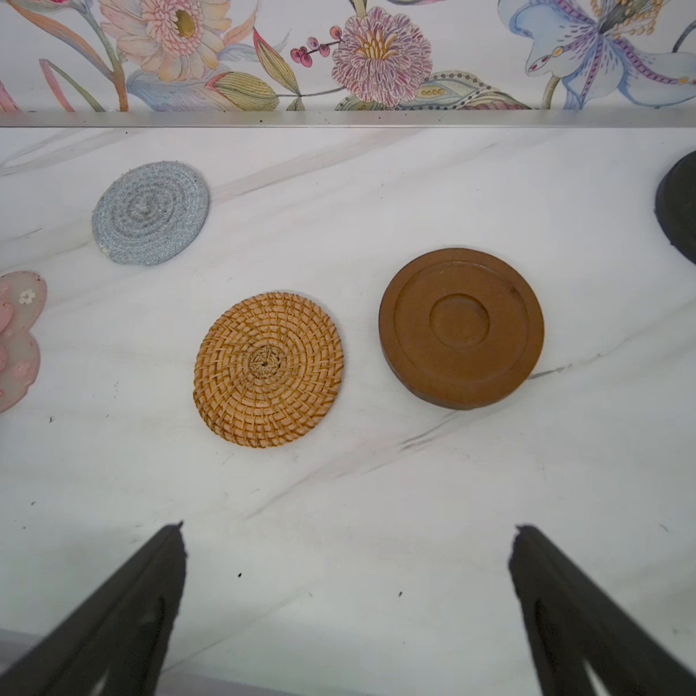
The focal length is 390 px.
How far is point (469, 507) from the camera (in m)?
0.227
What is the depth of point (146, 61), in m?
0.389
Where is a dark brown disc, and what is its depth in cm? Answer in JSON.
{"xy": [460, 329], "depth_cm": 26.8}
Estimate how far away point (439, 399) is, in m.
0.246
